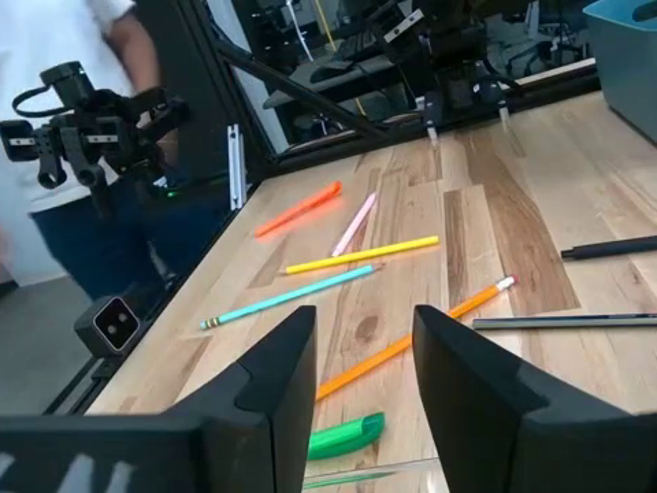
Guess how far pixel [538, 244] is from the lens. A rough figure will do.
372 mm.
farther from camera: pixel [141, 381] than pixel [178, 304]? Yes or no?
No.
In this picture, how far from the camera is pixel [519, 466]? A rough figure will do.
59 mm.
